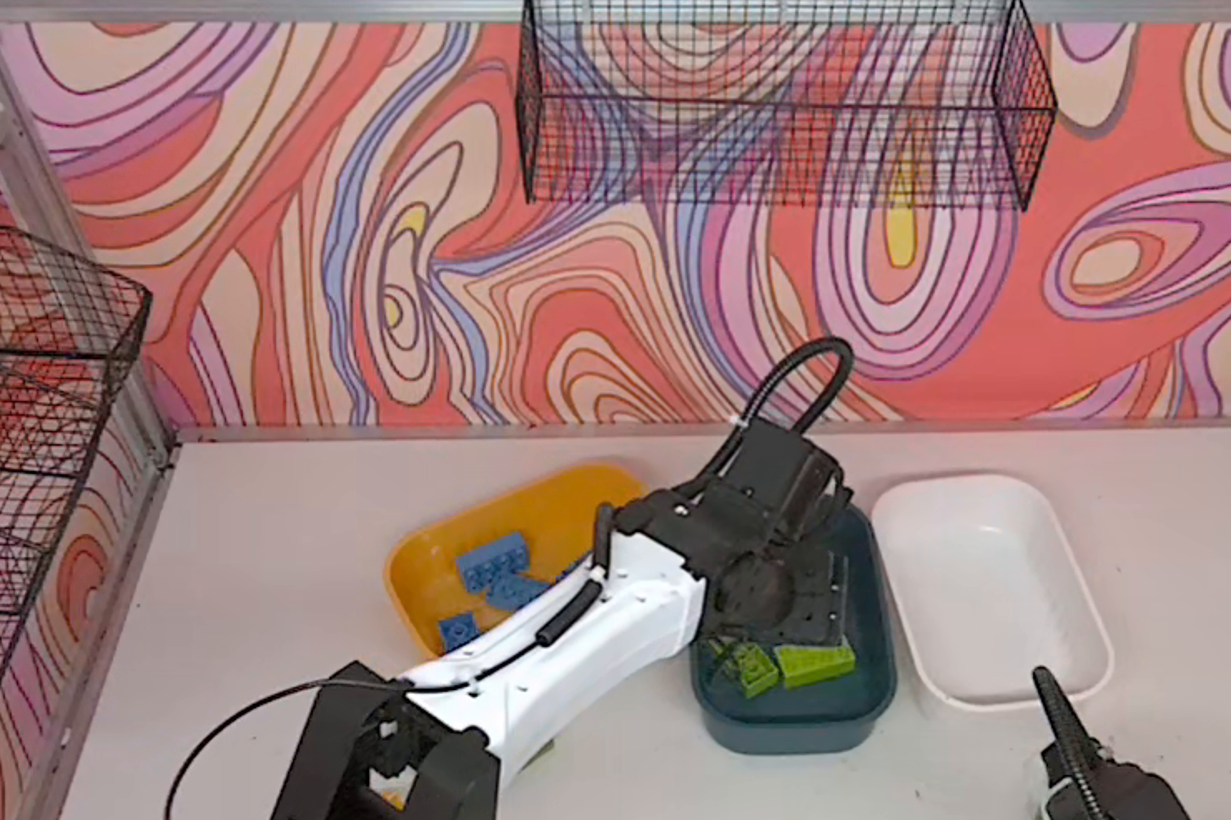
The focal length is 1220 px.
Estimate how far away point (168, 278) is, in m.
1.135
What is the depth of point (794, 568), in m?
0.859
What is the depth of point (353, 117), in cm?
102.9
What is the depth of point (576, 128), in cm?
104.8
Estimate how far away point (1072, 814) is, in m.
0.657
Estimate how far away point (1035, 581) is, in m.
1.116
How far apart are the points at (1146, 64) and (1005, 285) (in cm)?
23.2
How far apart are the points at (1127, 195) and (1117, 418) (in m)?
0.272
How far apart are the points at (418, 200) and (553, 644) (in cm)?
63.7
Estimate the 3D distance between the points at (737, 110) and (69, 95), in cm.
55.4
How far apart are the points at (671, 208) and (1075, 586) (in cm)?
49.1
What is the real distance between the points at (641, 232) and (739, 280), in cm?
10.6
